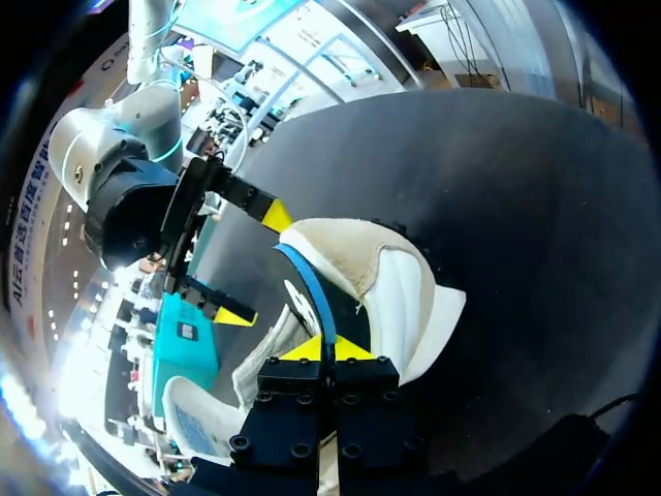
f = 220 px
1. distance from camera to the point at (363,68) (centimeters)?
The depth is 218.0 cm.
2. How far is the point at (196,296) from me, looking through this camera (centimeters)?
It's about 17.4 cm away.
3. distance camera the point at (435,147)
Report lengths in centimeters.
It's about 20.5 cm away.
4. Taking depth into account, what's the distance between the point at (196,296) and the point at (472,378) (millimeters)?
Roughly 237 mm.
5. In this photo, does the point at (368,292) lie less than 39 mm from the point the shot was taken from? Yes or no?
no
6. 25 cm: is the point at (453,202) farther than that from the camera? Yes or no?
no
